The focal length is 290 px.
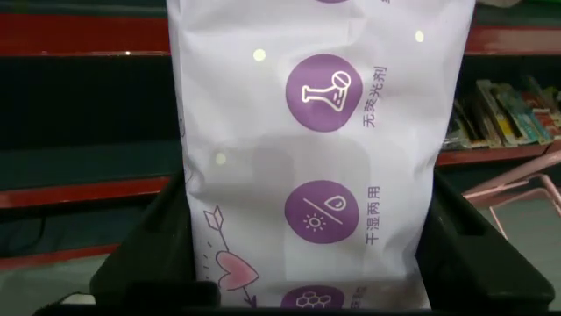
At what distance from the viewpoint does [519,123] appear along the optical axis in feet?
2.681

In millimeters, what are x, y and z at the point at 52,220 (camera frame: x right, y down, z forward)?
(-727, 202, 923)

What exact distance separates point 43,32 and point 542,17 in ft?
2.152

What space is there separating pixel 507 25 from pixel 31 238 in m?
1.291

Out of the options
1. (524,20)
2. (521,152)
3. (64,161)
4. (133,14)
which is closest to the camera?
(133,14)

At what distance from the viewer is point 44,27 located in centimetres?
30.7

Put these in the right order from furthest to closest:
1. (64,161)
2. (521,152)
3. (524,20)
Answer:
(521,152) > (64,161) > (524,20)

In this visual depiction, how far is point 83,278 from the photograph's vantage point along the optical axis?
89.6cm

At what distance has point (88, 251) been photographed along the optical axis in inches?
35.86

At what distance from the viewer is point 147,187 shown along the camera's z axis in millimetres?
675

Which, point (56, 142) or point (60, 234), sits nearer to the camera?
point (56, 142)

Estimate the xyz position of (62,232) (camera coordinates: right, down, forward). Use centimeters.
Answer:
(-68.8, 23.7, 91.6)

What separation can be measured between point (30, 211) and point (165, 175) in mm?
591

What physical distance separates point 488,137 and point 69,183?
3.518 feet

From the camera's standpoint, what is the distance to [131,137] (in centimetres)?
69.1

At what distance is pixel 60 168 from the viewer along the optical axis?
64.7cm

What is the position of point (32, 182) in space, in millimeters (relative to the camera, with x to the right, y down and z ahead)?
(-538, 53, 629)

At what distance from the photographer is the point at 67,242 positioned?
91.1cm

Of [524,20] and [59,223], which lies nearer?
[524,20]

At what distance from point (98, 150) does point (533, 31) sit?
85.9 cm

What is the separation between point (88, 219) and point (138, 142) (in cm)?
43.6

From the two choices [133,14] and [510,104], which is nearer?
[133,14]

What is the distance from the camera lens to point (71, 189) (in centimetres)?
63.7
